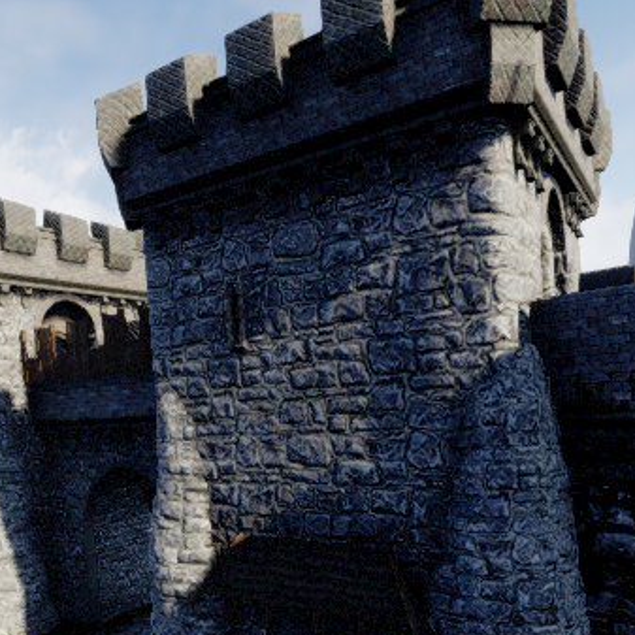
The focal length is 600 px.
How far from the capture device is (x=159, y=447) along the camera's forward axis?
16306 mm

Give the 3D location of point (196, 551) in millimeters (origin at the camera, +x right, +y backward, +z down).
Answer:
(-3251, -15229, 6270)

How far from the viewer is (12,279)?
2410cm

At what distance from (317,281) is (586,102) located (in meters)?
8.37

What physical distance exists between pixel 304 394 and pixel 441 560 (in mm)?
4845

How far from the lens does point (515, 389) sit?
463 inches

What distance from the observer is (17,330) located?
956 inches

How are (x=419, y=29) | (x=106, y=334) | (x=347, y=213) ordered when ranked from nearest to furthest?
(x=419, y=29) < (x=347, y=213) < (x=106, y=334)

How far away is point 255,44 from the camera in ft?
47.0

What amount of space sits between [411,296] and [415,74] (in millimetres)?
4263

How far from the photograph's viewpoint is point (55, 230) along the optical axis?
26.1 metres

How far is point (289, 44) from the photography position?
14.6 m

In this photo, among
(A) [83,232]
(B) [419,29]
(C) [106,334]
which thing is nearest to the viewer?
(B) [419,29]

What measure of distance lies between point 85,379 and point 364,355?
13392 millimetres

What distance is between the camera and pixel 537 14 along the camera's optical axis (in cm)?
1217

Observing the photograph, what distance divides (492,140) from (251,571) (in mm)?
10835

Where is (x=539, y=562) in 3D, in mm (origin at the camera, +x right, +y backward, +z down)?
(4143, -10871, 4589)

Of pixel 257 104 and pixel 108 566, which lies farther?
pixel 108 566

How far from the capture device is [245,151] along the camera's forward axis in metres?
14.9

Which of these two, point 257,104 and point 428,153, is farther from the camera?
point 257,104

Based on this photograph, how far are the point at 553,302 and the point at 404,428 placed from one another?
159 inches

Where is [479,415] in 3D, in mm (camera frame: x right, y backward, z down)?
(3185, -11959, 1991)

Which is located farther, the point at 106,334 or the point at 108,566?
the point at 108,566
